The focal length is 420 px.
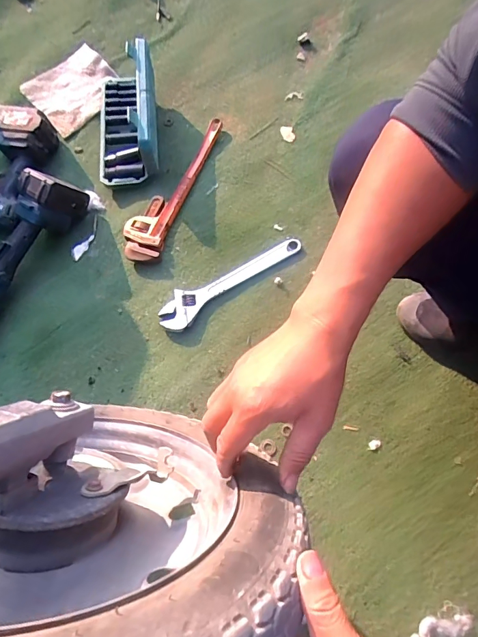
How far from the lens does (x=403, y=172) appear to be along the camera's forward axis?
329 millimetres

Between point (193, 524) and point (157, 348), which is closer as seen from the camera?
point (193, 524)

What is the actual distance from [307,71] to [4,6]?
82.4 centimetres

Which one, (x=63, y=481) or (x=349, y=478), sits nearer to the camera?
(x=63, y=481)

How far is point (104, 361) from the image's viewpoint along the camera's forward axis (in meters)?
0.751

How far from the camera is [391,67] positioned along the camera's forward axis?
3.171ft

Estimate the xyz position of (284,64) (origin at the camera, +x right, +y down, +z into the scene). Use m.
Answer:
(0.106, -0.595, 0.994)

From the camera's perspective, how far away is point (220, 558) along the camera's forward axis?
27.6 cm

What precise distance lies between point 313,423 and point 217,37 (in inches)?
39.42

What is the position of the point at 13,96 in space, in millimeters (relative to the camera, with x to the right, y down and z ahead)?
(-542, -534, 1021)

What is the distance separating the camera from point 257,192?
0.848m

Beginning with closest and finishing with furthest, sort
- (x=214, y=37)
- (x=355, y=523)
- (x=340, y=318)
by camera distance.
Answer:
(x=340, y=318) < (x=355, y=523) < (x=214, y=37)

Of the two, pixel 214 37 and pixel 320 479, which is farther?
pixel 214 37

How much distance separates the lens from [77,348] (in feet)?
2.517

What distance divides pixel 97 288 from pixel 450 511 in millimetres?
688

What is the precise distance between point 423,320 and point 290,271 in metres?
0.237

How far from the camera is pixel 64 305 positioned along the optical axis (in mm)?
797

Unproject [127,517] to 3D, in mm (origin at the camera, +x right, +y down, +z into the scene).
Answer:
(-103, 184, 392)

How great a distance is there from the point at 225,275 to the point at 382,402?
13.52 inches

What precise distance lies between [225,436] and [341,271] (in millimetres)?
170

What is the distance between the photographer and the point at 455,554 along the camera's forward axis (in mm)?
602

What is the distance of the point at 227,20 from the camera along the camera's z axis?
0.995 meters

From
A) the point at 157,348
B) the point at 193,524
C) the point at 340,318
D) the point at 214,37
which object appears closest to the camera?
the point at 340,318
